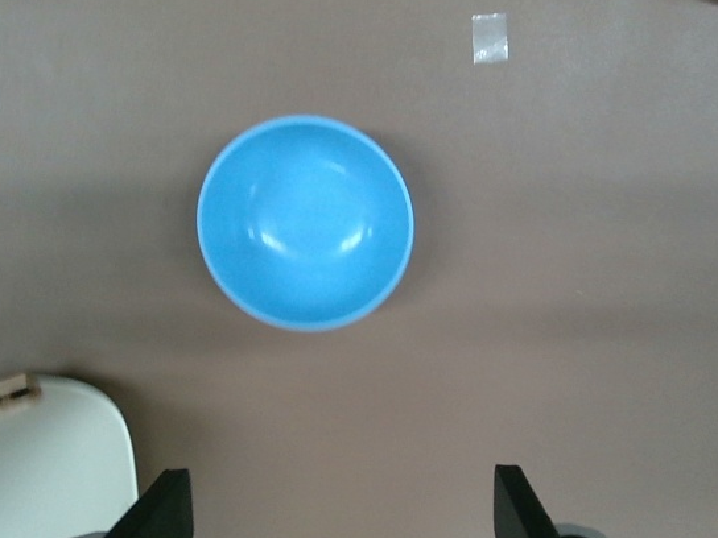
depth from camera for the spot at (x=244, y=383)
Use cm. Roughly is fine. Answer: I'd estimate 41 centimetres.
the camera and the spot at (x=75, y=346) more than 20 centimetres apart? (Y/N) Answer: Y
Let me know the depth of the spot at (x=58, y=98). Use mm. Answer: Its depth is about 349 millimetres.
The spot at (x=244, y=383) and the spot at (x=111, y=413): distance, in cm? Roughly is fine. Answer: Around 10 centimetres, point to point.
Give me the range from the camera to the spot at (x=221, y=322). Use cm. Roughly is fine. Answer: It's about 39 centimetres away.
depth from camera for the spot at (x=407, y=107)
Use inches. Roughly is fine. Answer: It's 14 inches away.
